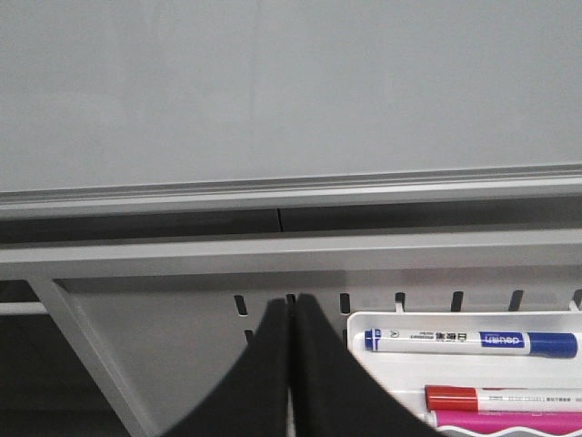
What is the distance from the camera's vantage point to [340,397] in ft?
0.23

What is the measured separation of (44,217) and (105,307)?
0.320 feet

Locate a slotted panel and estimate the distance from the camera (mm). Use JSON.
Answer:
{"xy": [182, 336], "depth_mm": 394}

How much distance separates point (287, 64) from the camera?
0.24m

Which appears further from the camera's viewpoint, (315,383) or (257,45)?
(257,45)

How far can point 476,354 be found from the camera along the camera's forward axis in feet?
1.08

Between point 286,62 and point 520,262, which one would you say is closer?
point 286,62

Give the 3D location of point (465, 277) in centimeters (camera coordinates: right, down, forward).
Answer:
(12.7, 5.1, 33.4)

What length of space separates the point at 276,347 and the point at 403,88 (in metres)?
0.20

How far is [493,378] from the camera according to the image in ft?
1.05

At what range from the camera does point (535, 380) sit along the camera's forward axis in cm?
31.8

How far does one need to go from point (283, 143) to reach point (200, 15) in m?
0.08

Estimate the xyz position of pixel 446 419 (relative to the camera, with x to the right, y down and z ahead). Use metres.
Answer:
(0.102, 0.141, 0.301)

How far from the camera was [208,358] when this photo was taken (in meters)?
0.41

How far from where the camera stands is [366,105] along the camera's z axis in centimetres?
25.8

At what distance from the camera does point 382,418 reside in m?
0.06

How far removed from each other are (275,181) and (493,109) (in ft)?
0.44

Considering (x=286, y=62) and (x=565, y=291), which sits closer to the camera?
(x=286, y=62)
